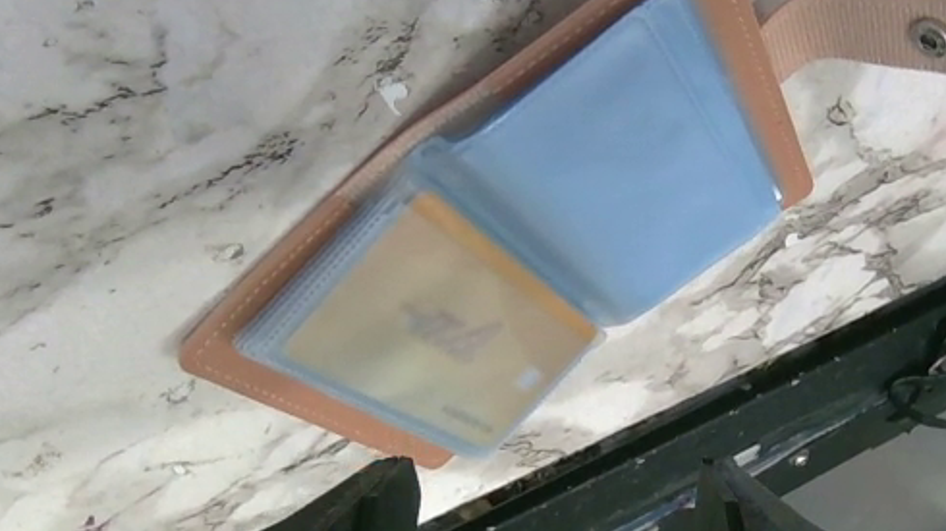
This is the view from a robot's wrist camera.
Does a 80 millimeters opening suffice to grasp the thin credit card near (435, 329) across its width? Reply YES or NO.
YES
Along the viewing direction, how far away is the thin credit card near (435, 329)?
Its depth is about 206 millimeters.
